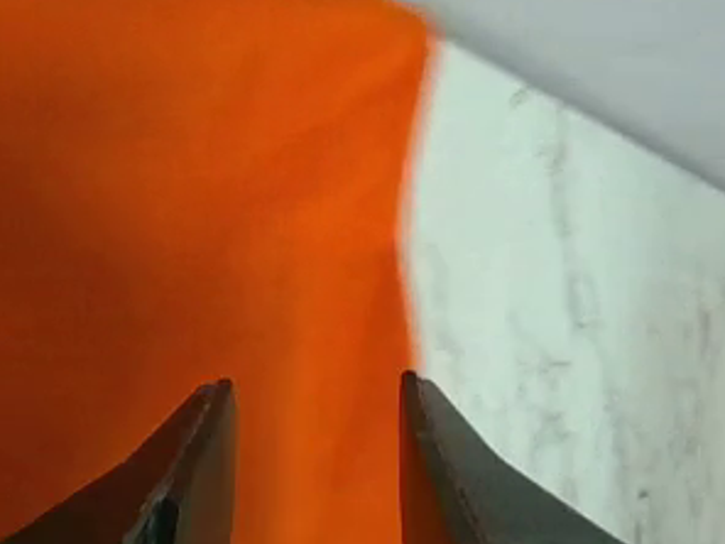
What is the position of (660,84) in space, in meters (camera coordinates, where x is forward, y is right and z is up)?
(0.413, 0.126, 0.080)

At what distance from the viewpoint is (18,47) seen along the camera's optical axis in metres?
0.14

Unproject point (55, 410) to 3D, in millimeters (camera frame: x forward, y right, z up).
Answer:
(150, -49, -22)

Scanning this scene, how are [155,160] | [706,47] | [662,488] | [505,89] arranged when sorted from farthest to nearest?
1. [662,488]
2. [505,89]
3. [706,47]
4. [155,160]

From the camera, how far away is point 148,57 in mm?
154

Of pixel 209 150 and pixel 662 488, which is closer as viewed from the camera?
pixel 209 150

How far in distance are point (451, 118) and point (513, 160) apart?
0.04 m

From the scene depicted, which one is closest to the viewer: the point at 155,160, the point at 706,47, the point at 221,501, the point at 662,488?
the point at 221,501

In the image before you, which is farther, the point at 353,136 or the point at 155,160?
the point at 353,136

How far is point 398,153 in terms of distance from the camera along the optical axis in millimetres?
198

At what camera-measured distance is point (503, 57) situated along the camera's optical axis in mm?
396

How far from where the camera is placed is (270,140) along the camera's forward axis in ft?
0.58

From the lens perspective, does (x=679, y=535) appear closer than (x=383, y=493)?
No

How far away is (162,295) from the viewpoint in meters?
0.16

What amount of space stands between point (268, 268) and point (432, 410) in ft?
0.21

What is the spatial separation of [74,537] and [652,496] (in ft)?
1.52

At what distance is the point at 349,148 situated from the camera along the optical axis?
0.19 m

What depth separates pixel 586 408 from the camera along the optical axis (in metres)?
0.45

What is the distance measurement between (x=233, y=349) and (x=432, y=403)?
0.06 m

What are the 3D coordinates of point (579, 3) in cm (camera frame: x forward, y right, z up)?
(33.9, 7.5, 9.4)

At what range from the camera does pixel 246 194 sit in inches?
6.82

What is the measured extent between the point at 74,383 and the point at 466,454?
7.3 centimetres

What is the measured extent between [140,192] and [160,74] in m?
0.02
